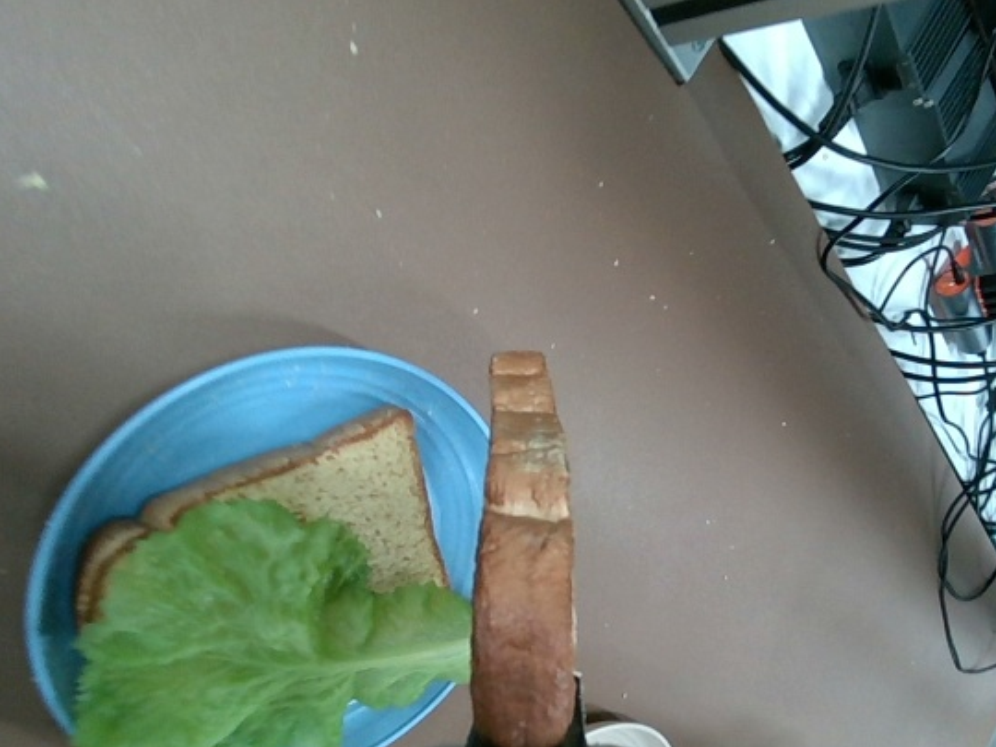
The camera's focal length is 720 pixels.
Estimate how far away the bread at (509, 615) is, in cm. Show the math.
Real size ~ 1.6 cm
Edges: (474, 615), (572, 615)
Size in pixels = 572 - 474 = 98 px
Distance from the camera = focal length * real size / size in pixels = 720 * 1.6 / 98 = 11.8 cm
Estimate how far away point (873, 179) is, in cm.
53.5
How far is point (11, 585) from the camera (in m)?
0.255
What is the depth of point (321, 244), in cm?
29.4
